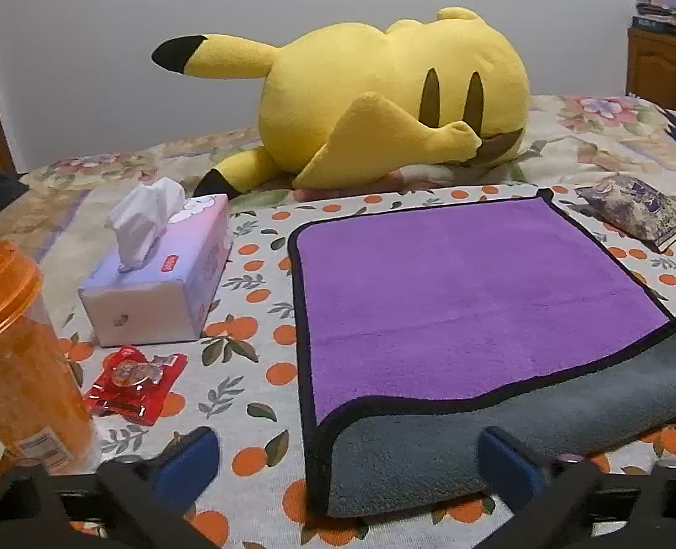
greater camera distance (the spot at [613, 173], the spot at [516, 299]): spot at [613, 173]
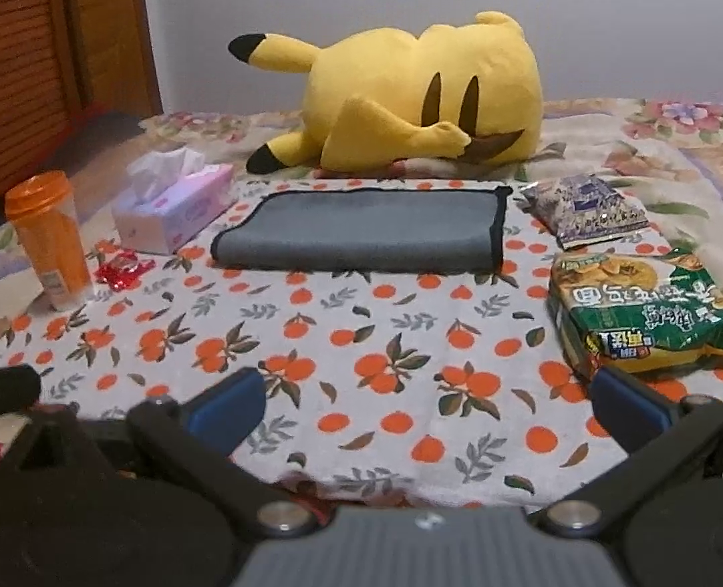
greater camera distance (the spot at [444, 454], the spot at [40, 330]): spot at [40, 330]
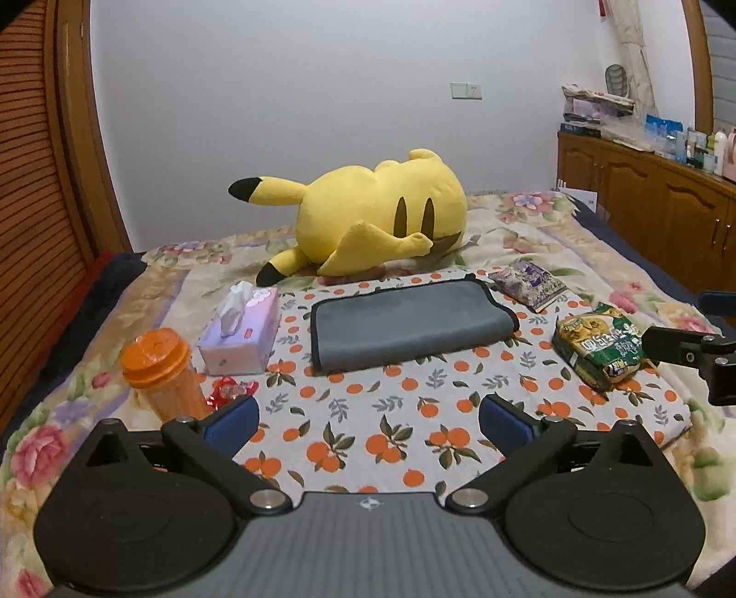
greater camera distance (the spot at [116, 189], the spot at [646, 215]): spot at [116, 189]
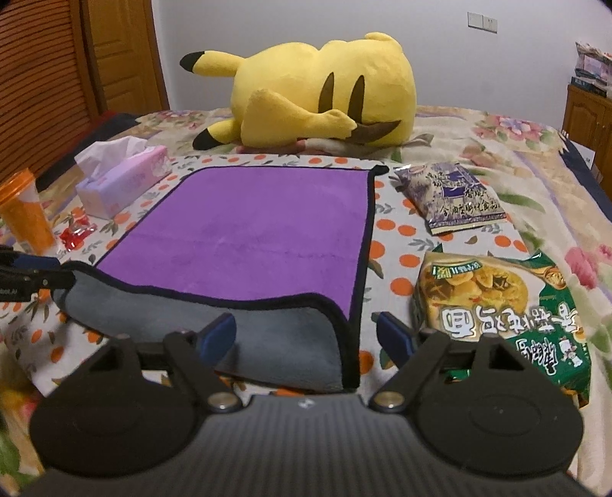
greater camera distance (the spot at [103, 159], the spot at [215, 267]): spot at [103, 159]
